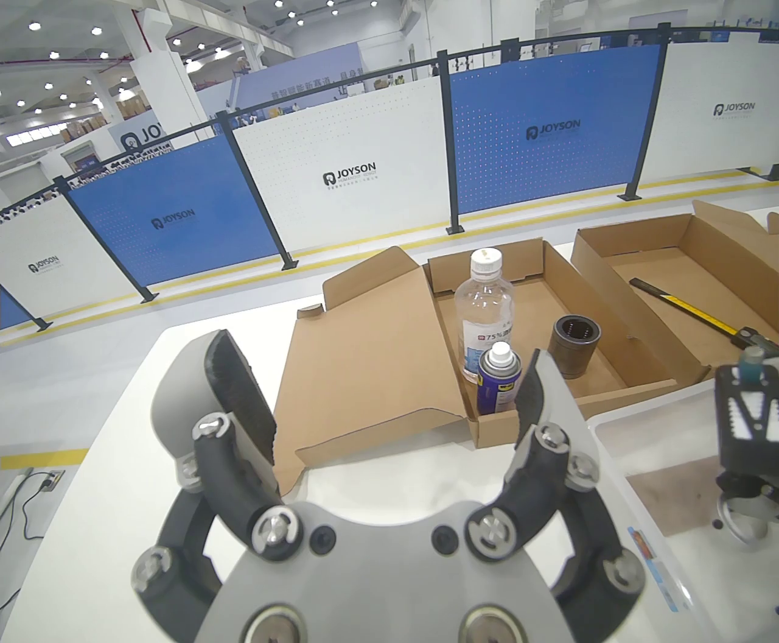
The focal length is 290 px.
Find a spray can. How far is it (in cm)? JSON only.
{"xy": [499, 365], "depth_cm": 29.3}
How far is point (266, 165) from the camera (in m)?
2.075
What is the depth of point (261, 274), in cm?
248.6
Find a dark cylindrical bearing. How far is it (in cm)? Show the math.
Location: (574, 333)
Edge pixels: (551, 336), (591, 355)
Size in the image = √((591 − 551)² + (355 − 336)²) = 44 px
True size ≈ 4.9 cm
Distance = focal length × true size / size in the image = 290 × 4.9 / 44 = 32.3 cm
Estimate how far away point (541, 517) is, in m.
0.066
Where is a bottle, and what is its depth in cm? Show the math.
Location: (485, 298)
Edge pixels: (457, 316), (514, 313)
Size in the image = √((514 − 457)² + (316 − 313)²) = 57 px
True size ≈ 6.1 cm
Distance = focal length × true size / size in the image = 290 × 6.1 / 57 = 31.0 cm
